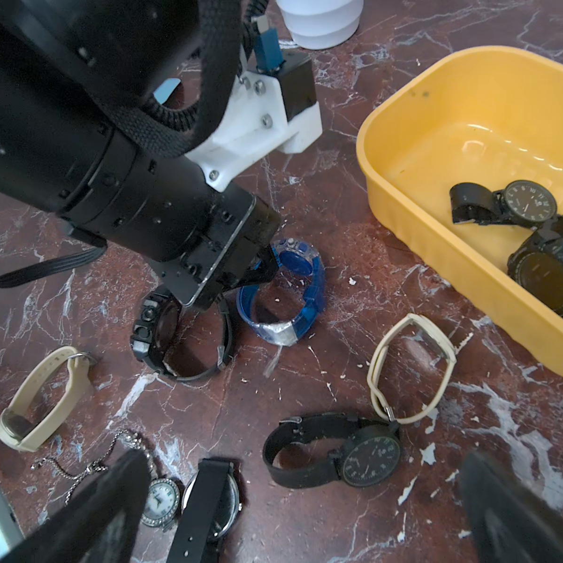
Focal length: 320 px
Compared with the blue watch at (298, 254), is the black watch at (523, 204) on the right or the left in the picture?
right

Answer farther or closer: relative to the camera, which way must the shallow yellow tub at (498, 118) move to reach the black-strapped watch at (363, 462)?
closer

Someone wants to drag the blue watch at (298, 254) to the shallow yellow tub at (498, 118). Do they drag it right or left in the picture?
right

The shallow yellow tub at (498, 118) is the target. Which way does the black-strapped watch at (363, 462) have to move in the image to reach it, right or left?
right

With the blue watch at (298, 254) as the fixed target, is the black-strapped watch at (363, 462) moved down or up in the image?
up

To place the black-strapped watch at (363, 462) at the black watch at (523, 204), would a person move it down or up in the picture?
up

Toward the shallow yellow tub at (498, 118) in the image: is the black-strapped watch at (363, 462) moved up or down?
up

